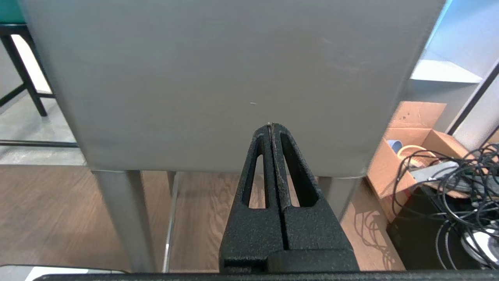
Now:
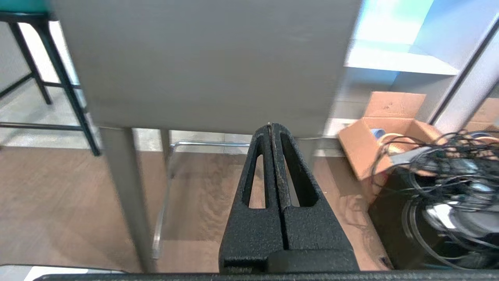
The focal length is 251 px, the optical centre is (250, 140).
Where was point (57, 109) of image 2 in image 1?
[52, 121]
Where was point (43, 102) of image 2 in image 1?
[37, 113]
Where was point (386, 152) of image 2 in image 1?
[407, 167]
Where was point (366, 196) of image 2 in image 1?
[385, 215]
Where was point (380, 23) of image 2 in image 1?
hidden
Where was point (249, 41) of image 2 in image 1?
[289, 72]
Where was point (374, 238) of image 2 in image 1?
[395, 261]
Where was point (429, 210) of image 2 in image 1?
[466, 240]
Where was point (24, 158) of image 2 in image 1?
[16, 178]
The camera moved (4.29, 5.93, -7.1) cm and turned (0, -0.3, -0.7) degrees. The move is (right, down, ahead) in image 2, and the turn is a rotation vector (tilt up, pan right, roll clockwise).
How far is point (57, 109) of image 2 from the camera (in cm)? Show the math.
Same point in image 1: (52, 121)
Lens distortion: small
With the camera's turn undone = (52, 121) rotated by (0, 0.3, 0.7) degrees = (54, 119)
Shift in y = 119 - 109 = 10 px
Pixels from centre = 119 - 140 = -21 px
Depth = (focal length * move down - pixels from centre * move ahead) / shift = (251 * 5.93 - (-21) * (-7.1)) / 10 = (1488.43 - 149.1) / 10 = 1339.33 / 10 = 133.9 cm
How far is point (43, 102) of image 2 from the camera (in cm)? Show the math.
Same point in image 1: (37, 113)
Lens distortion: small
With the camera's turn undone = (37, 113) rotated by (0, 0.3, 0.7) degrees = (40, 111)
Shift in y = 111 - 102 = 9 px, too small to triangulate
Depth by eye ≈ 135.4 cm
